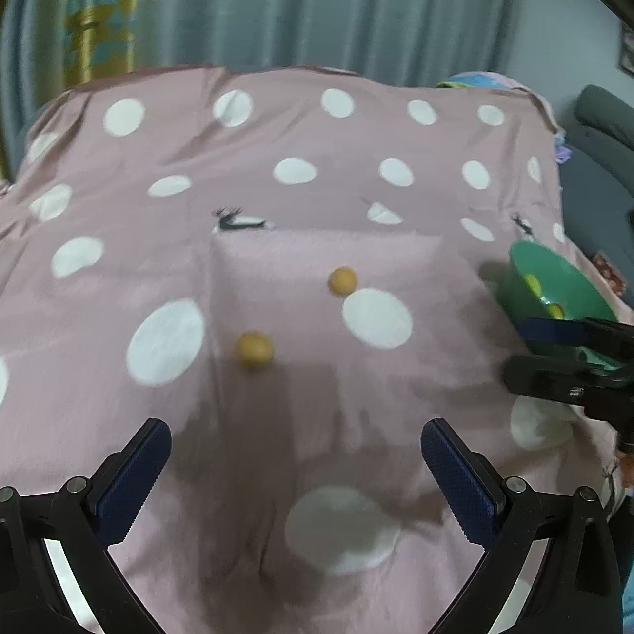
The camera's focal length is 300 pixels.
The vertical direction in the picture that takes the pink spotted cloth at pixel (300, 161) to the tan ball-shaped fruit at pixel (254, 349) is down.
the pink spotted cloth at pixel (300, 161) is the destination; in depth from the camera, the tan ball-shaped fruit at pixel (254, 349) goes farther
